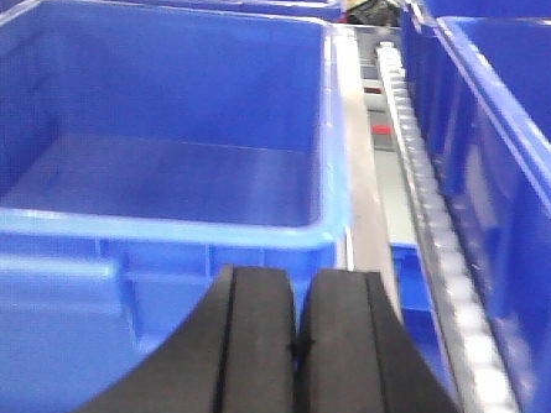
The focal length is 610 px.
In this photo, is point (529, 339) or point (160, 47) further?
point (160, 47)

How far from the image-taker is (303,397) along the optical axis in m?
0.09

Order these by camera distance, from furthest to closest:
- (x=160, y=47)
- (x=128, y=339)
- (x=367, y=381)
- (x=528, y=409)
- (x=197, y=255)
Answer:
(x=160, y=47)
(x=528, y=409)
(x=128, y=339)
(x=197, y=255)
(x=367, y=381)

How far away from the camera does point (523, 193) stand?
43.0 centimetres

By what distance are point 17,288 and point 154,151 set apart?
1.356 ft

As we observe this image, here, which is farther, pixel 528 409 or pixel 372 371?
pixel 528 409

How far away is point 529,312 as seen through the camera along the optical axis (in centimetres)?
42.4

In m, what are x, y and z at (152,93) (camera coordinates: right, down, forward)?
(-0.139, -0.129, 0.695)

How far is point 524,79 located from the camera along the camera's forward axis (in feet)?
2.33

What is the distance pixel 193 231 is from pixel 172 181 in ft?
1.21

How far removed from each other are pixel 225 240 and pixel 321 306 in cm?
18.6

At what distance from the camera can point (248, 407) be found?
84mm

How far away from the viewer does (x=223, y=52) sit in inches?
26.25

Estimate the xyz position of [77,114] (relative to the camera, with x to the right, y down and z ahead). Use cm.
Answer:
(-22.8, -10.7, 71.0)

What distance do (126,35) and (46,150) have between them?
15.6 centimetres

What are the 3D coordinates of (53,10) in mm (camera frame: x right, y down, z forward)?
(-233, -206, 644)

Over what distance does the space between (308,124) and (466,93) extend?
7.36 inches

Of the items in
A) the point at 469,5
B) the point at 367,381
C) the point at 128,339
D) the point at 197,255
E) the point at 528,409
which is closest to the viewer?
the point at 367,381

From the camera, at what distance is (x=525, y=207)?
1.397 feet

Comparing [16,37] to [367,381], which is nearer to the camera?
[367,381]

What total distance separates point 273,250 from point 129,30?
0.45 metres

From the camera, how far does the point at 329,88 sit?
1.589ft

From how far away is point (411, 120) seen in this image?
2.877ft
